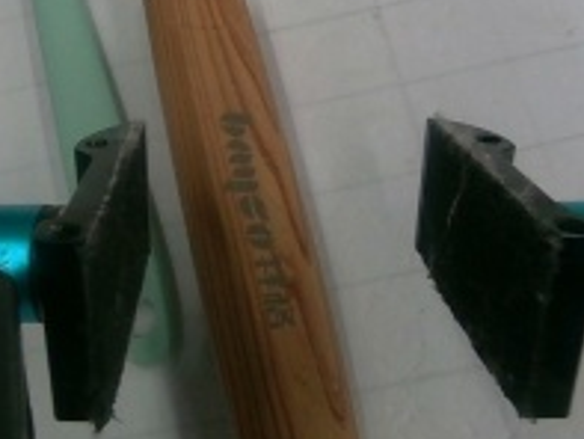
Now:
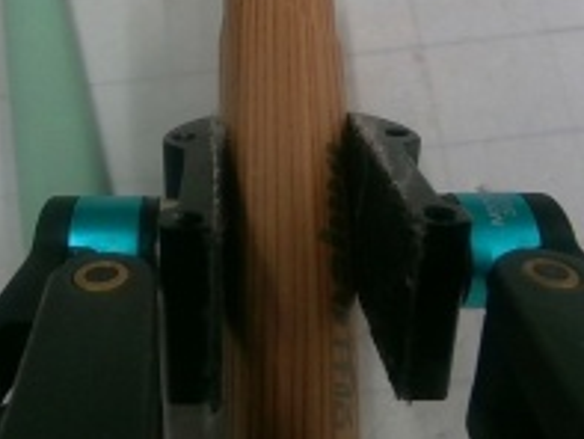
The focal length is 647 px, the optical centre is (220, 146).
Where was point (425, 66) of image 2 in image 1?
[382, 22]
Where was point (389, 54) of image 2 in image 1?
[352, 16]
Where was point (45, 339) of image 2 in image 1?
on the gripper
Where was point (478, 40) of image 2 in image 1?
out of view
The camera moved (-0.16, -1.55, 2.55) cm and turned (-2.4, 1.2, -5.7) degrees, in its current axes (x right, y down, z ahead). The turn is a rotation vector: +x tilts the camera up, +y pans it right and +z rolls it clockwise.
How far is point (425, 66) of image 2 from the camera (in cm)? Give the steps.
In image 1: (382, 22)
Lens distortion: small
Without the rotation = (382, 22) rotated by (2.4, -1.2, 5.7) degrees = (382, 11)
Shift in y = 11 - 66 = -55 px
Pixels from centre = 11 - 146 = -135 px
Depth = (focal length × move down - pixels from centre × move ahead) / shift = (647 × (-1.55) - (-135) × 2.55) / (-55) = (-1002.85 - (-344.25)) / (-55) = -658.6 / (-55) = 12.0 cm
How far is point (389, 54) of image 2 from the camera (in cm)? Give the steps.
In image 1: (352, 16)
Lens distortion: small
Without the rotation = (352, 16) rotated by (2.4, -1.2, 5.7) degrees = (353, 1)
Shift in y = 1 - 54 = -53 px
Pixels from centre = 1 - 146 = -145 px
Depth = (focal length × move down - pixels from centre × move ahead) / shift = (647 × (-1.55) - (-145) × 2.55) / (-53) = (-1002.85 - (-369.75)) / (-53) = -633.1 / (-53) = 11.9 cm
